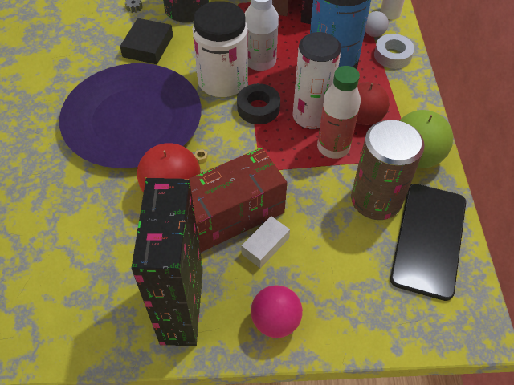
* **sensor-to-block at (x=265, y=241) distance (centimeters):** 68.4
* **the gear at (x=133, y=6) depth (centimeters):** 94.6
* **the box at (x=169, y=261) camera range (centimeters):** 48.5
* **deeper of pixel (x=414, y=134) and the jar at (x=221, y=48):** jar at (x=221, y=48)
